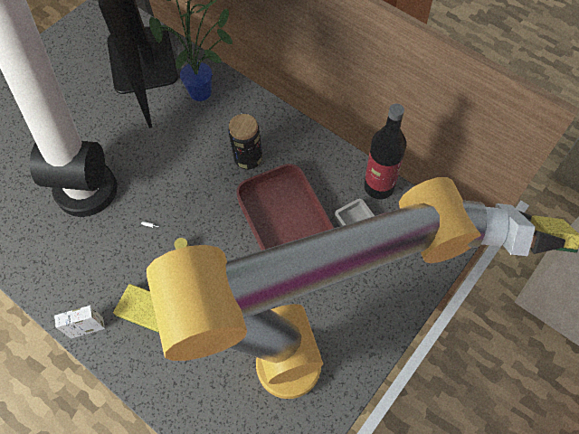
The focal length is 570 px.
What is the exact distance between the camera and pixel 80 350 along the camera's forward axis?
1.225 m

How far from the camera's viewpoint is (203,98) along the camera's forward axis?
1.509 m

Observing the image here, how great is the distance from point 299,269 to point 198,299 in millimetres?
153

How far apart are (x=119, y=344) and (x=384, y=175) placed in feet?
2.238

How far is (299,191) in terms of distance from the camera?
138.5cm

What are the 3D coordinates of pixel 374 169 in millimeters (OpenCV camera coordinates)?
(193, -107, 1270)

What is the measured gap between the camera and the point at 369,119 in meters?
1.564

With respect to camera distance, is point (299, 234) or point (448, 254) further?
point (299, 234)

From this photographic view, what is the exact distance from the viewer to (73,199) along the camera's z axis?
4.438 ft

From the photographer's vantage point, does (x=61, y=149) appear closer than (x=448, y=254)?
No

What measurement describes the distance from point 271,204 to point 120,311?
416mm

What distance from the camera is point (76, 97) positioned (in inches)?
60.46

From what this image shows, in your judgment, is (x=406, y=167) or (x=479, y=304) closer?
(x=406, y=167)

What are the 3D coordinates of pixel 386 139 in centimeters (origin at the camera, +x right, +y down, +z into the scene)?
(20.4, -16.2, 118.3)

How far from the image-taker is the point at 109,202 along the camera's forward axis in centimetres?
137.2

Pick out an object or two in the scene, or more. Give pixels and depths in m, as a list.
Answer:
- sponge [558, 231]: 0.926 m
- jar [245, 141]: 1.310 m
- monitor [151, 56]: 1.553 m

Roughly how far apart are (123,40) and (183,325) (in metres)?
0.789

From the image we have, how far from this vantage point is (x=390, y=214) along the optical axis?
0.889 meters
